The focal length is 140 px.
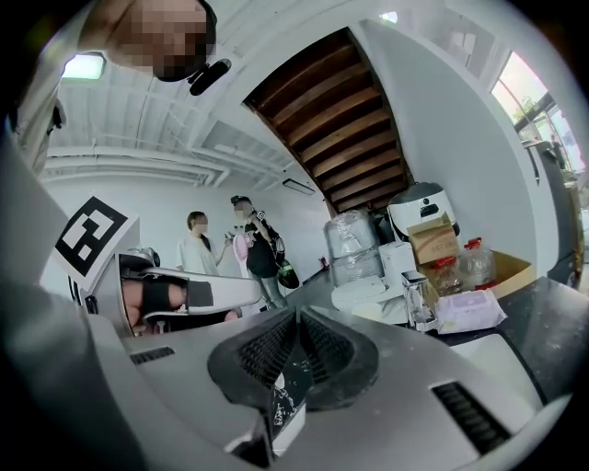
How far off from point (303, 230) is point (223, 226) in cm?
221.4

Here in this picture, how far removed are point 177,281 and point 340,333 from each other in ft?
0.38

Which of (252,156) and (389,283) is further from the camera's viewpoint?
(252,156)

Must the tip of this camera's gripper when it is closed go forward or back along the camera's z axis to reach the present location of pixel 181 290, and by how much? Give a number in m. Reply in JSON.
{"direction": "back", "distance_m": 0.023}

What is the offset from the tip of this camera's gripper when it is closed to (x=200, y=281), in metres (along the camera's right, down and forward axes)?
(-0.066, -0.018, -0.017)

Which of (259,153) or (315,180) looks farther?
(259,153)

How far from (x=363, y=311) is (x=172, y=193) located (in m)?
2.46

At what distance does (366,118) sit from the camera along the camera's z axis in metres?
1.24

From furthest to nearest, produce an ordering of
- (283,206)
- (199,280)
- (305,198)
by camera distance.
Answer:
(305,198), (283,206), (199,280)

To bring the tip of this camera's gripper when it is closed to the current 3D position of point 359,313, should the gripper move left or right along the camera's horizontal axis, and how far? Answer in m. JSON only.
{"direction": "right", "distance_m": 0.184}

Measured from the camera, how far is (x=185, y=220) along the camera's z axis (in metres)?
1.65

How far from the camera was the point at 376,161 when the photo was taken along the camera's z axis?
1646mm

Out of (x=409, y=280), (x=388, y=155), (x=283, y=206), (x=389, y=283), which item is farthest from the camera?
(x=283, y=206)

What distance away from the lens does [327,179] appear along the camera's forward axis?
207.8 centimetres

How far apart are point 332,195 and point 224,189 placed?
192.0 cm

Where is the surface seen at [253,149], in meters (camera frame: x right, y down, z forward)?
(-0.733, -1.438, 2.060)

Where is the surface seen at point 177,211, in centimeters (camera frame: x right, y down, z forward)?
(-168.8, -33.7, 158.2)

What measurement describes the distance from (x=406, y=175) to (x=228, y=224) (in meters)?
2.93

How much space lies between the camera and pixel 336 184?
2.02m

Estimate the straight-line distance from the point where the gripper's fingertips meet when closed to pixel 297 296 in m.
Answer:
2.96

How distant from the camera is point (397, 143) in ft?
4.50

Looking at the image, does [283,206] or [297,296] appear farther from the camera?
[283,206]

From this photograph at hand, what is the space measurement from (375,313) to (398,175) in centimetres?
221.6

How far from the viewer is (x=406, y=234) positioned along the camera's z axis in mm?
1024

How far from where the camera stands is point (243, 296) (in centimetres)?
11.1

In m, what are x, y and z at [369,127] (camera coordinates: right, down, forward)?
(0.846, -1.262, 1.276)

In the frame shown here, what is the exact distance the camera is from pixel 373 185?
1949 mm
